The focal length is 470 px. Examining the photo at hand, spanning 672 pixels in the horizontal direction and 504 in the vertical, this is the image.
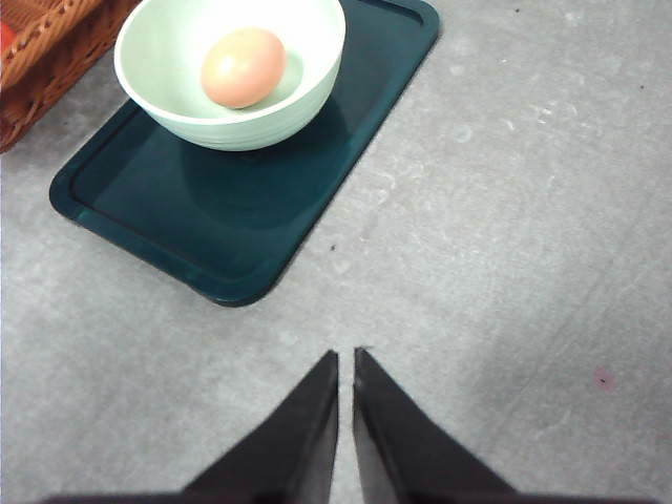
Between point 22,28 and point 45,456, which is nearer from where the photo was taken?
point 45,456

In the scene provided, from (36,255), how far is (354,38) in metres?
0.26

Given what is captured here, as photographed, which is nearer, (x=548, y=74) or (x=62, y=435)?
(x=62, y=435)

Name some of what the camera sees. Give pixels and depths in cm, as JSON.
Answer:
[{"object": "tray", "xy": [159, 201], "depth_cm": 29.6}, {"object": "green bowl", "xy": [268, 120], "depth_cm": 25.2}, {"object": "egg", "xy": [243, 68], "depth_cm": 28.9}]

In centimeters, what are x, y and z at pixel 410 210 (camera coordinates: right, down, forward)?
(4.0, -2.5, 28.9)

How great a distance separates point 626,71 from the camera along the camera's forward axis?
0.33 metres

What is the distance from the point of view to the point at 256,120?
24.9 centimetres

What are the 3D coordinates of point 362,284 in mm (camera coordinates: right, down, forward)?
(10, 19, 270)

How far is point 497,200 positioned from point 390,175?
0.07m

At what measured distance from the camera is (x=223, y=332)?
261 mm

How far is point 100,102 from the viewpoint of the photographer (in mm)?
339

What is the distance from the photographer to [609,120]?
311 mm

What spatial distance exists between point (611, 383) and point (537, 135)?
0.16m

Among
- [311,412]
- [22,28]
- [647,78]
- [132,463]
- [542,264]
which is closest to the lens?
[311,412]

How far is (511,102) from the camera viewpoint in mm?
321

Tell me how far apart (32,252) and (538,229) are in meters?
0.30

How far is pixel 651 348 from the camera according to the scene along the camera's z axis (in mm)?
247

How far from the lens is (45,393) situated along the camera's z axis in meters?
0.25
